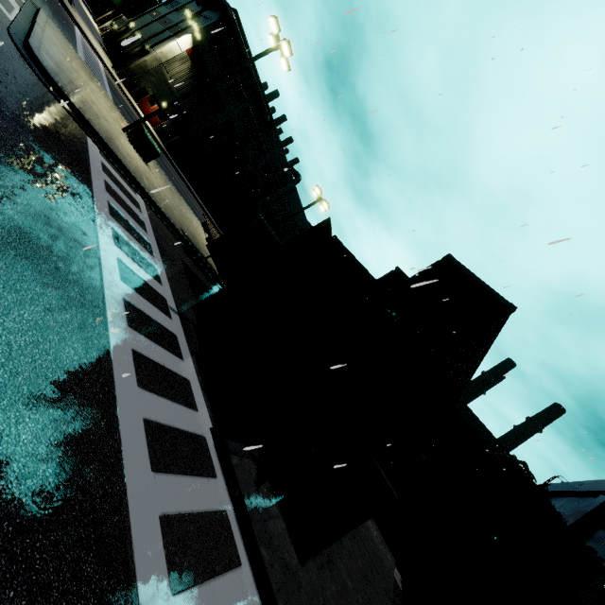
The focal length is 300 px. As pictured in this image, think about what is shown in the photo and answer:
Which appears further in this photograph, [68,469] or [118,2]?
[118,2]

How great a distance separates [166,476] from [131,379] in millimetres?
1631

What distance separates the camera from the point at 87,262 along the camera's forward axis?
228 inches

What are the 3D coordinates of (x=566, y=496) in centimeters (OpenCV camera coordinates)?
(1363, 1002, 1561)

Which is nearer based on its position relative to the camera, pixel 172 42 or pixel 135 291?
pixel 135 291

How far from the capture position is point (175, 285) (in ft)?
33.7

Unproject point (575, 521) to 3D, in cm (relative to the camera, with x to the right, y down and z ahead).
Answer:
(1049, 842, 1163)

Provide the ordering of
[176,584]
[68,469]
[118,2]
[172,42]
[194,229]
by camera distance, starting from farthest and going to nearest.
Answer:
[118,2], [172,42], [194,229], [176,584], [68,469]

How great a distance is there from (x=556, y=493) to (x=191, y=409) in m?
21.0

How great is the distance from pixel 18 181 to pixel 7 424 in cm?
450

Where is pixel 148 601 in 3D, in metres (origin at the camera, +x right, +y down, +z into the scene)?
(-1.59, 3.10, 3.13)

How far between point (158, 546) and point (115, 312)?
390cm

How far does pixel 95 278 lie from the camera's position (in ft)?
18.8

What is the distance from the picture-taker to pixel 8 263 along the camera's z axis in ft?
12.9

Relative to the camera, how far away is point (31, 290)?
4059 millimetres

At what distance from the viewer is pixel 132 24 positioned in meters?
45.6

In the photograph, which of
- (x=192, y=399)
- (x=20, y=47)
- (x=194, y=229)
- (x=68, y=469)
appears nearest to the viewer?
(x=68, y=469)

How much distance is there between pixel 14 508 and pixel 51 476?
1.38ft

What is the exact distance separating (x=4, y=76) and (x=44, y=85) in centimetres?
280

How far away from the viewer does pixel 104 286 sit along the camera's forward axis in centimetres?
587

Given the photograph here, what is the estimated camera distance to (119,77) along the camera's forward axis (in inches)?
1284

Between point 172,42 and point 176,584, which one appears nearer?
point 176,584

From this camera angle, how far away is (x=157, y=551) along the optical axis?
11.7ft
